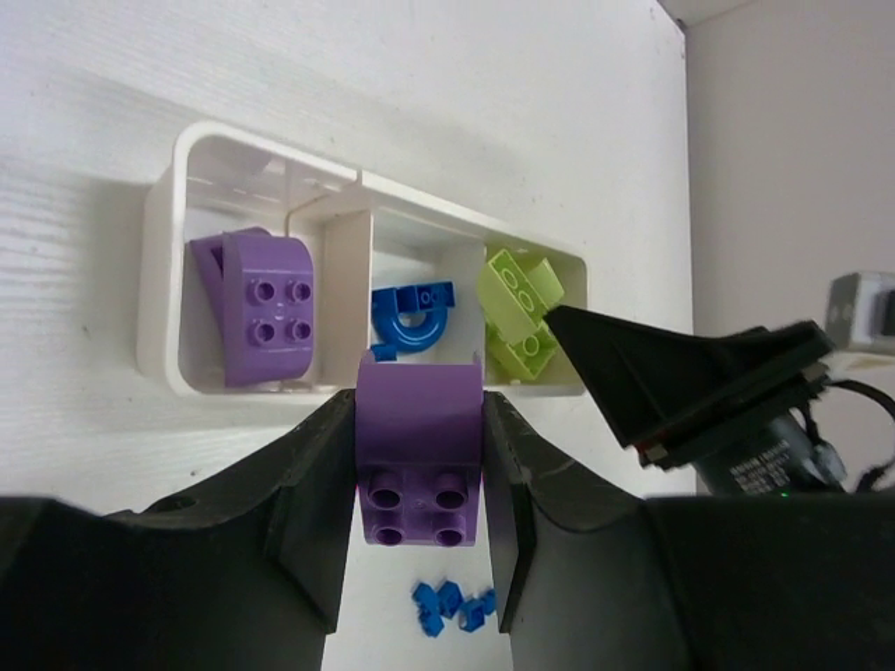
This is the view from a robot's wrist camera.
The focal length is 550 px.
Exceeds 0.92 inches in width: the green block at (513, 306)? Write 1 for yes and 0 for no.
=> 1
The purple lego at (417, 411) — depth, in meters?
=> 0.134 meters
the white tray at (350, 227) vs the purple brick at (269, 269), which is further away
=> the white tray
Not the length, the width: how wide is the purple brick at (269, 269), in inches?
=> 1.4 inches
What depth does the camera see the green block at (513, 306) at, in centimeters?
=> 30.2 centimeters
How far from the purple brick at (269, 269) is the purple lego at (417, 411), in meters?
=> 0.113 meters
